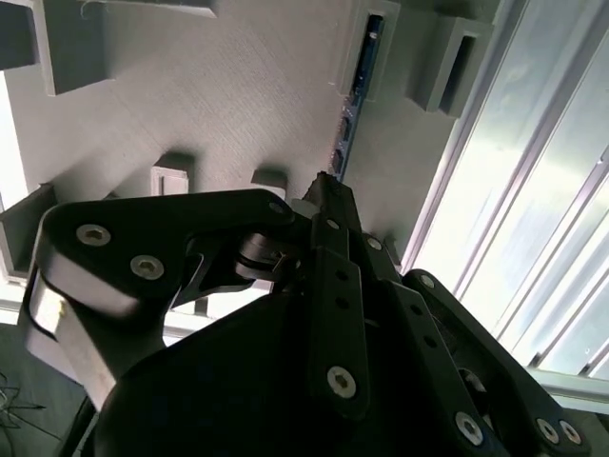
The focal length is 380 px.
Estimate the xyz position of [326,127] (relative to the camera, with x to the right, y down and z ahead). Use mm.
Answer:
(11, -47, 179)

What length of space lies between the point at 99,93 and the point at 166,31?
0.044m

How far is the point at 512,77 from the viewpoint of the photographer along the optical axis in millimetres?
172

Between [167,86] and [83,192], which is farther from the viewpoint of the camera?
[83,192]

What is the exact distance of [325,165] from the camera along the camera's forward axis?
0.617 ft

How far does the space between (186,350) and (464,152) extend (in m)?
0.170

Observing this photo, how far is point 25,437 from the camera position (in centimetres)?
181.8

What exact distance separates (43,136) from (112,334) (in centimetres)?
15.7

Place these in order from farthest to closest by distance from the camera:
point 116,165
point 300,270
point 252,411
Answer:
1. point 116,165
2. point 300,270
3. point 252,411

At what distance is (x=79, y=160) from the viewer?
0.189m

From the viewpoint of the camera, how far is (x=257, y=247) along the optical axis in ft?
0.370

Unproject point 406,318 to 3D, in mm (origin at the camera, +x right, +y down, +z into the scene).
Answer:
(25, 22, 91)

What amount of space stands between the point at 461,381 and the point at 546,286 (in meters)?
0.194

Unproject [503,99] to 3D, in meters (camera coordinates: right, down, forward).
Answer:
(0.095, -0.060, 0.177)

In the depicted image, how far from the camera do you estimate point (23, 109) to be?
176 mm

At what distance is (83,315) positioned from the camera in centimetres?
7.2

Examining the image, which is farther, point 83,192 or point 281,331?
point 83,192

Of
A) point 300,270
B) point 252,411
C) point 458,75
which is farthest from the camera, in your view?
point 458,75

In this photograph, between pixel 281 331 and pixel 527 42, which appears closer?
pixel 281 331

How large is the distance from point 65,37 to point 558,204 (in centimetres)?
24.2

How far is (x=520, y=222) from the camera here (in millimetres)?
210

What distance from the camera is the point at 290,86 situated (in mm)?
170

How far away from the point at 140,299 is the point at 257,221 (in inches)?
1.74
